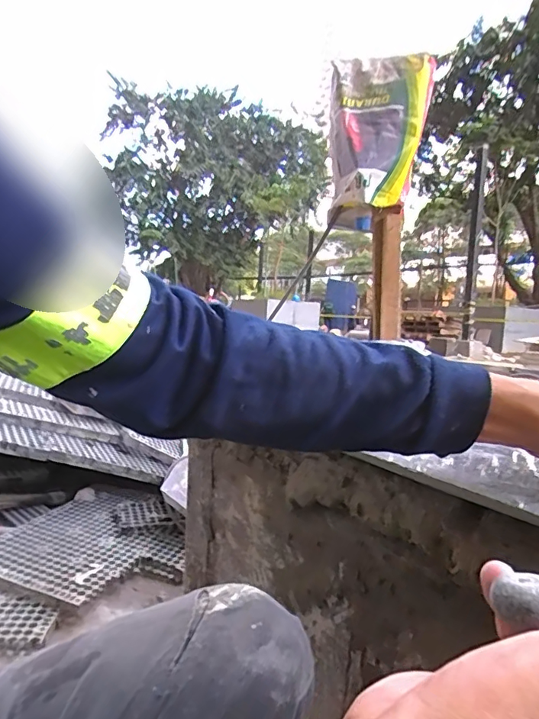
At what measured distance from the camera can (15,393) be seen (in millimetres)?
1582

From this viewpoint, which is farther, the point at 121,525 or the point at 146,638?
the point at 121,525

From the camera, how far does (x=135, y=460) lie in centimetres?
157.0

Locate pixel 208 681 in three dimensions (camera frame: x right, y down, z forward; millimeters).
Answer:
(-40, 211, 308)

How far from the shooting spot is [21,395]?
1582 mm

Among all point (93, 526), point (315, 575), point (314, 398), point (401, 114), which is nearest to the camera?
point (314, 398)

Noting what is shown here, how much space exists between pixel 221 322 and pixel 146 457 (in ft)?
4.49

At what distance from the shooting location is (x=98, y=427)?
1587mm

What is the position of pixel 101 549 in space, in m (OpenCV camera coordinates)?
(-0.460, 0.521, 1.283)

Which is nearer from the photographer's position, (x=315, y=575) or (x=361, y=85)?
(x=315, y=575)

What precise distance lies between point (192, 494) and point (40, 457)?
72.3cm

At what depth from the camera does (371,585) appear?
47.1 centimetres

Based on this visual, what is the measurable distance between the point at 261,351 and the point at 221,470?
17.43 inches

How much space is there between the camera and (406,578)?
1.425ft

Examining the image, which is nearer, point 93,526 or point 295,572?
point 295,572

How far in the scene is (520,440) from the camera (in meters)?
0.31

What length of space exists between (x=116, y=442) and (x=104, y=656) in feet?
4.30

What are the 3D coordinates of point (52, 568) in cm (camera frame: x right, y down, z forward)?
(-54.9, 52.8, 118.7)

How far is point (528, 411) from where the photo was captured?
298 mm

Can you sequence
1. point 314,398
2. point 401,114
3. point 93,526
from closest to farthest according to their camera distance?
point 314,398
point 401,114
point 93,526

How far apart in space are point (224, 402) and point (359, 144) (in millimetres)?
1220

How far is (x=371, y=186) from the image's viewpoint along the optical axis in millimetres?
1330
